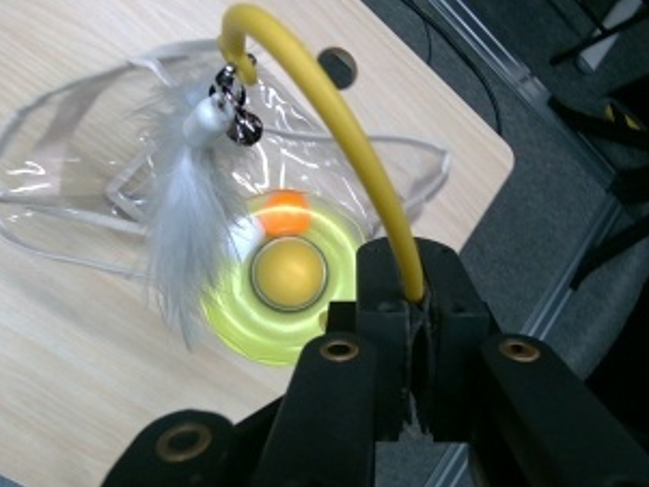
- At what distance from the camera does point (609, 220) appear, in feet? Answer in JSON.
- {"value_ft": 4.8}
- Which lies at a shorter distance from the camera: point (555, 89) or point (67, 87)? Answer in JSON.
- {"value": "point (67, 87)"}
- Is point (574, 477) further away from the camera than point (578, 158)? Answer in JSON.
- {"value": false}
